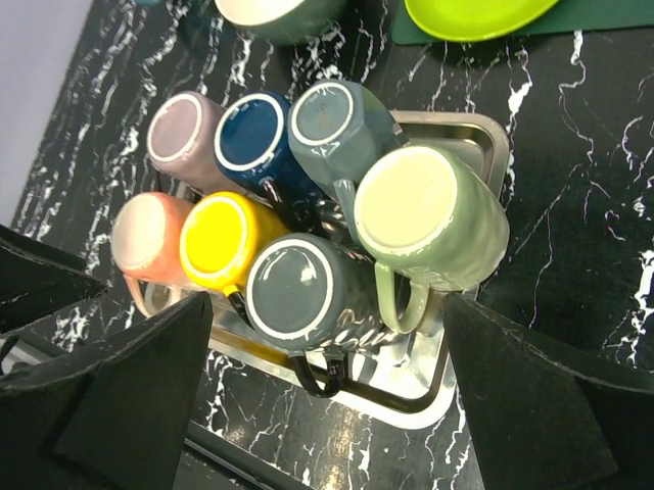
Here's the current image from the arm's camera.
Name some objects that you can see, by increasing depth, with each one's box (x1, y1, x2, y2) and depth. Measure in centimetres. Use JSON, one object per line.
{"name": "light green mug", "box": [354, 145, 509, 334], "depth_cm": 23.9}
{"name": "mauve mug", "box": [288, 80, 408, 242], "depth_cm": 26.2}
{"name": "dark gray mug", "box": [245, 233, 396, 397], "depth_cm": 27.4}
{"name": "metal tray", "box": [145, 111, 509, 429], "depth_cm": 31.7}
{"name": "yellow mug", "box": [180, 191, 290, 325], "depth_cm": 32.2}
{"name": "navy blue mug", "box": [214, 91, 324, 235], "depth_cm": 32.9}
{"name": "mauve mug", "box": [110, 192, 195, 316], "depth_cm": 35.7}
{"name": "mauve mug", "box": [146, 91, 246, 195], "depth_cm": 37.1}

